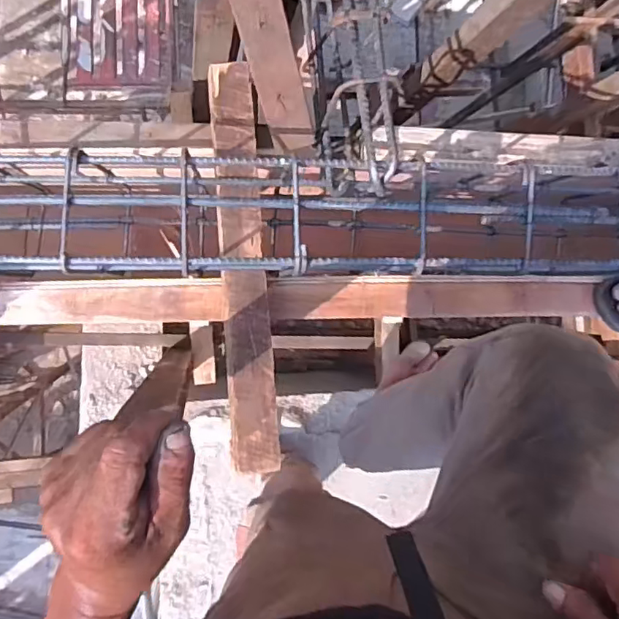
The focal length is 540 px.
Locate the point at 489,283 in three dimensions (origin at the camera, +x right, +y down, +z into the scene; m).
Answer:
(0.303, -0.052, 0.980)

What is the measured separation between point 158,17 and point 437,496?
7.583 feet

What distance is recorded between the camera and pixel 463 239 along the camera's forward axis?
1.122 meters

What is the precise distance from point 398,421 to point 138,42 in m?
2.126

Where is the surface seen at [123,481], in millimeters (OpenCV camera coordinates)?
(-97, 87, 284)

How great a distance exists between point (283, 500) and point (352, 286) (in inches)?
13.55

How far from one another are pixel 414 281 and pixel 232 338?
33.1cm

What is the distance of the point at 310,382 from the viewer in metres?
1.721

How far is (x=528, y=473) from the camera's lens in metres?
0.530

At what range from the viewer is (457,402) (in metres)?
0.687

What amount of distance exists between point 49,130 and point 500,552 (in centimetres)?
79.9

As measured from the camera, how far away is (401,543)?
19.72 inches

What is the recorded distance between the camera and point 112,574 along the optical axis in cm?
29.9

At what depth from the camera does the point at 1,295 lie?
31.60 inches

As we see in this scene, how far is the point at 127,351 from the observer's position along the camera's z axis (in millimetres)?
1606

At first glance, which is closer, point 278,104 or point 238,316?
point 278,104

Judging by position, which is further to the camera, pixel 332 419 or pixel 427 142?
pixel 332 419

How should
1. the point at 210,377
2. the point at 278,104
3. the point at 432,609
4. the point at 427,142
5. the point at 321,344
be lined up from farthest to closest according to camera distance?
the point at 321,344 → the point at 210,377 → the point at 427,142 → the point at 278,104 → the point at 432,609

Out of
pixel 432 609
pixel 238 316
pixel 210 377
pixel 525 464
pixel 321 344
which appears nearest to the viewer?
pixel 432 609

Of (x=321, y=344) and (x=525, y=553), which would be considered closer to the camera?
(x=525, y=553)

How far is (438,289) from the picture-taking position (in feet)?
3.173

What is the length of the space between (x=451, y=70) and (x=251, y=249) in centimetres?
64.4

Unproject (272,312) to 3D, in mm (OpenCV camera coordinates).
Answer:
(-63, 0, 875)
